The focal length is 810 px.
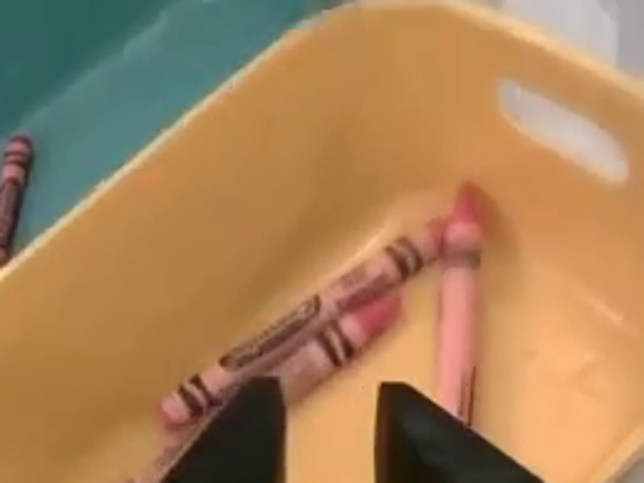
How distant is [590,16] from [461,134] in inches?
3.27

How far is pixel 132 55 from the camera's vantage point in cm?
28.5

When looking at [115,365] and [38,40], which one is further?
[38,40]

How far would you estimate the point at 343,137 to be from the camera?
0.192m

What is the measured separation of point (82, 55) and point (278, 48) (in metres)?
0.137

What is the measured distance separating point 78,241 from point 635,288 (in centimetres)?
11.3

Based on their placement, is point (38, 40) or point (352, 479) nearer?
point (352, 479)

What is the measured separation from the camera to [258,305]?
7.91 inches

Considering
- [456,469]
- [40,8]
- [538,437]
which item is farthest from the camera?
[40,8]

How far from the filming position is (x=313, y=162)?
19.3 cm

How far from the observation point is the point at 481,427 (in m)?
0.170

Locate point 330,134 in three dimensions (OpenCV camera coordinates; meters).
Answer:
(0.002, -0.025, 0.191)

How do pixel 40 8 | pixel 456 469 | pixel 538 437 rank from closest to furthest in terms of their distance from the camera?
pixel 456 469
pixel 538 437
pixel 40 8

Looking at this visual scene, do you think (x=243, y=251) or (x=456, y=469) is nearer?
(x=456, y=469)

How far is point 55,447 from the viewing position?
0.183m

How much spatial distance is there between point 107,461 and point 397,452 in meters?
0.126

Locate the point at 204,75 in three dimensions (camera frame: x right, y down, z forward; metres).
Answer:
(-0.040, -0.055, 0.266)

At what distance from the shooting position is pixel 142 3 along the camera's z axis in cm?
28.6

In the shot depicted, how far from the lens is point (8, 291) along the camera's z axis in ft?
0.530

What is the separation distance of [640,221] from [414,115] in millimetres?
59

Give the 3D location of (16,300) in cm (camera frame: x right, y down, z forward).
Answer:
(-6.5, 1.3, 16.4)

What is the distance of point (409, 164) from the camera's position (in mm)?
199

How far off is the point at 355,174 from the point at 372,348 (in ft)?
0.141
